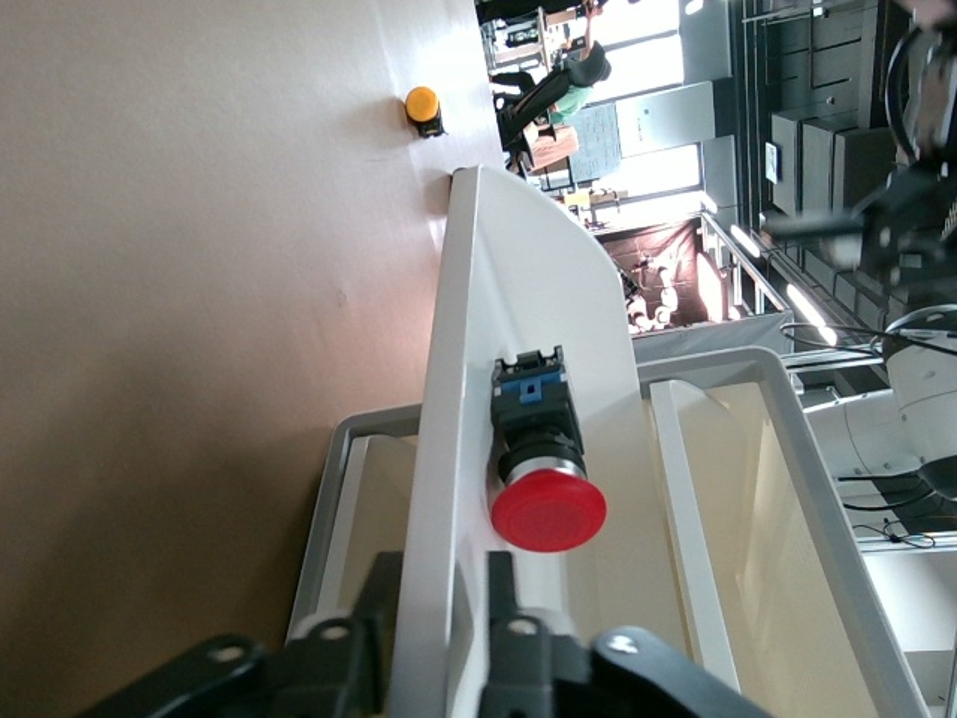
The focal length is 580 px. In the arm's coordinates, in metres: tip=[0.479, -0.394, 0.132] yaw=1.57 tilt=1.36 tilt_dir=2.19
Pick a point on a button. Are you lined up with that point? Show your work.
Button: at (546, 479)
Going straight down, the gripper lands at: (60, 608)
Offset right in the picture: about 0.023 m
Offset up in the picture: about 0.036 m
Picture right, in the arm's axes = (cos(yaw), sin(yaw)) = (cos(1.57), sin(1.57)) = (0.001, 1.000)
Picture up, in the arm's axes = (-sin(yaw), cos(yaw)) = (-1.000, 0.001)
Move = offset right * picture right + offset up * picture up = 0.023 * (0.001, 1.000) + 0.036 * (-1.000, 0.001) = (-0.036, 0.023) m
Target = tip + move = (0.479, -0.394) + (-0.036, 0.023) = (0.443, -0.371) m
Distance to move = sqrt((-0.036)^2 + 0.023^2) = 0.043 m
Lined up (within 0.02 m)? 0.043 >= 0.02, so no
